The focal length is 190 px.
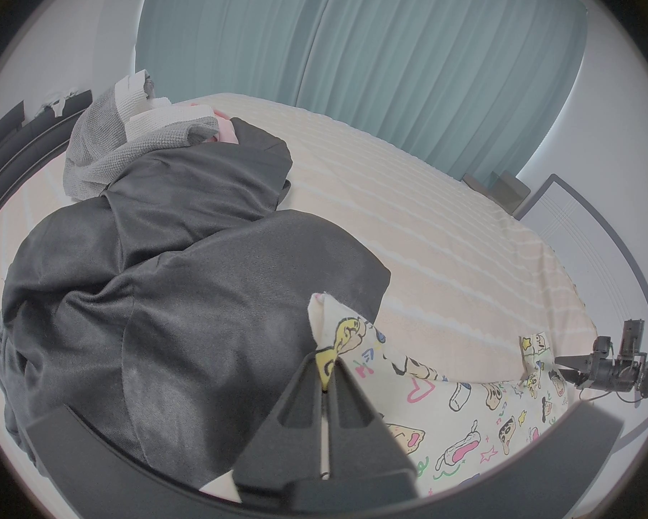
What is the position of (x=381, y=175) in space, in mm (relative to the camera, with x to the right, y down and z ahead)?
(148, -216, 441)

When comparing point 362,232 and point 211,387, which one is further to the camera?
point 362,232

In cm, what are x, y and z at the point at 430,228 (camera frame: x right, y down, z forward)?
(21.3, -6.3, 33.9)

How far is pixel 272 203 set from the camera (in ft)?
0.50

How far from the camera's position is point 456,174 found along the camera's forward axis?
1141 millimetres

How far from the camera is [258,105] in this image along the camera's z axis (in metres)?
0.65

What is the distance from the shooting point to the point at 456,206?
524 millimetres

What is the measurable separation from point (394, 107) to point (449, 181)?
630mm

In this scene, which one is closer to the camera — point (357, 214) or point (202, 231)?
point (202, 231)

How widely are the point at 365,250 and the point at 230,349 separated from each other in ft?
0.42

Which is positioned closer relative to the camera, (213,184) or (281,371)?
(281,371)

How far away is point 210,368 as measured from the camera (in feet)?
0.24

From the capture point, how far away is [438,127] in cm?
93.8

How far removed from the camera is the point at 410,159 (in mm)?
723

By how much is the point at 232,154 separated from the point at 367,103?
4.021ft

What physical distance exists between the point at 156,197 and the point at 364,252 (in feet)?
0.55

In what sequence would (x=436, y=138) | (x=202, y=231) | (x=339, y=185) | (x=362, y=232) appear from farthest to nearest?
1. (x=436, y=138)
2. (x=339, y=185)
3. (x=362, y=232)
4. (x=202, y=231)

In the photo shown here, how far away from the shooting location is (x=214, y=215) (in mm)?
122

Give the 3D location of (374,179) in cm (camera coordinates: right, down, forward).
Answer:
(11.7, -18.5, 40.4)

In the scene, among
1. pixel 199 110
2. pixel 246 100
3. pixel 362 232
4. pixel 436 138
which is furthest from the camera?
pixel 436 138

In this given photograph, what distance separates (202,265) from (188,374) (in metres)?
0.06

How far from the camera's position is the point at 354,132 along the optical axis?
71.3 cm

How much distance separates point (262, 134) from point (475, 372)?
43.2cm
